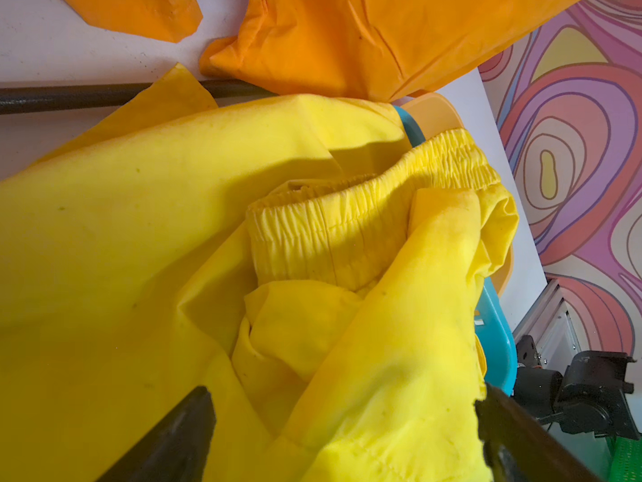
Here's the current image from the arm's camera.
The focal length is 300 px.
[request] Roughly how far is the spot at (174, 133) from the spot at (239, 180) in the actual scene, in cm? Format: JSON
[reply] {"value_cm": 3.2}
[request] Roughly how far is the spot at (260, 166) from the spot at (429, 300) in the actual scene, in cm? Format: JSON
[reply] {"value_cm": 10.1}
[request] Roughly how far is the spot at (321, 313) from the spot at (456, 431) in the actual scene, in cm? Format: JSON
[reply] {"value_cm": 7.8}
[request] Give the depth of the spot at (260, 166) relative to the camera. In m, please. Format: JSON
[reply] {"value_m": 0.156}
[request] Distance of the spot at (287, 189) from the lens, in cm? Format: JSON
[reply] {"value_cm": 16.3}
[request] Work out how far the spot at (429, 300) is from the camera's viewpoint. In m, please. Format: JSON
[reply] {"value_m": 0.123}
